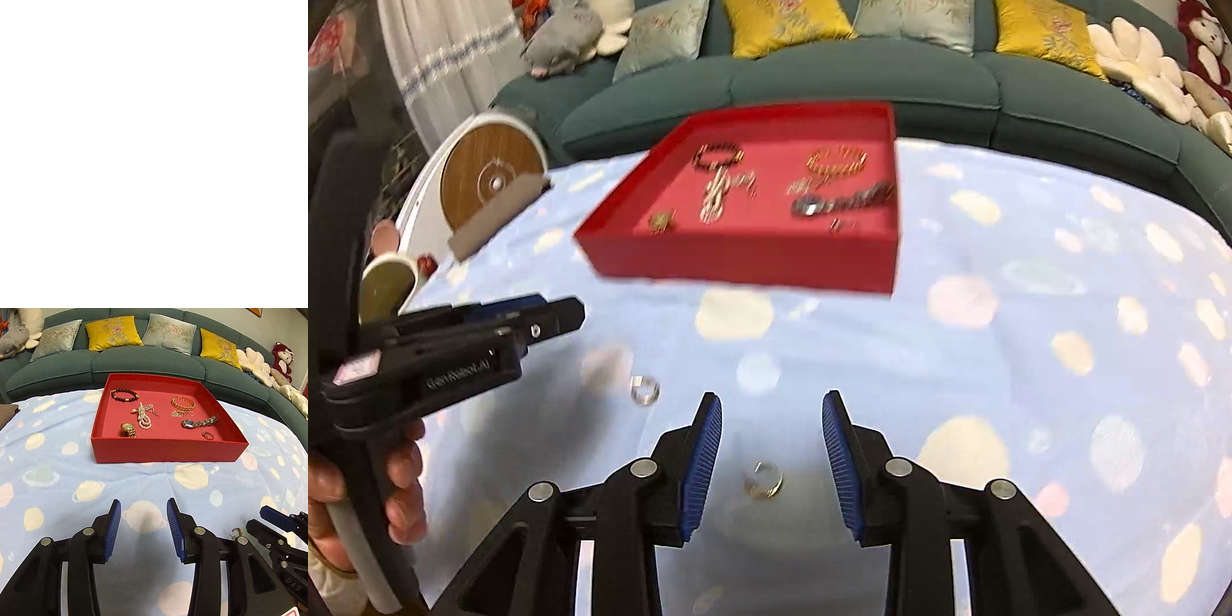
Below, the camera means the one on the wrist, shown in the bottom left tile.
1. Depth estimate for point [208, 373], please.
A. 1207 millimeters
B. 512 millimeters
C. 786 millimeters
C.
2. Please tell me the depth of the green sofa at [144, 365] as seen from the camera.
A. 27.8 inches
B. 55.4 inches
A.
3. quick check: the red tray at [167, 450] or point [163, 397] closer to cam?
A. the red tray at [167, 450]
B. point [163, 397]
A.
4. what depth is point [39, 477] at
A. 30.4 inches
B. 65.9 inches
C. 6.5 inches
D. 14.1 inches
C.
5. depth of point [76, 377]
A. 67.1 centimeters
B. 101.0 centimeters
A.
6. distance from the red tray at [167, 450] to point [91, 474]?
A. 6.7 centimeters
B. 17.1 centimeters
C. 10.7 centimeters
C.
